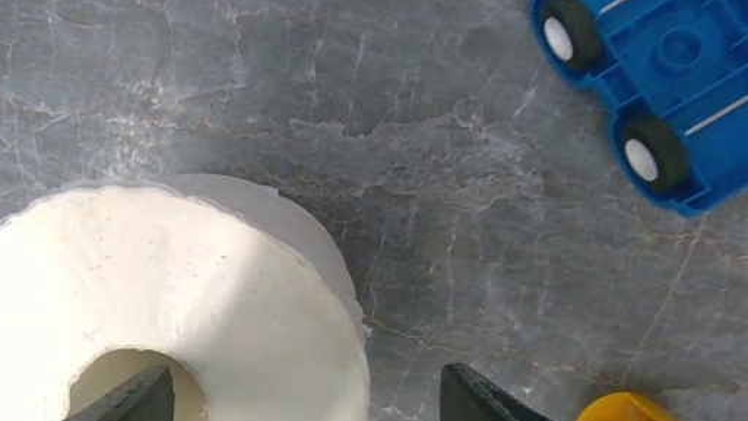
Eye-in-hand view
Suppose the image is rotated 180 degrees. Which of the blue toy car or the bare white roll would end up nearer the top edge?
Answer:
the bare white roll
A horizontal line sweeps up the photo from the bottom edge. Which of the blue toy car or the bare white roll does it touch first?
Answer:
the bare white roll
If things can only be pushed leftward in the camera's view, which of the blue toy car or the bare white roll should be pushed to widen the gap between them?
Answer:
the bare white roll
When shrinking the frame from the left edge only, which survives the crop longest, the bare white roll or the blue toy car?
Answer:
the blue toy car
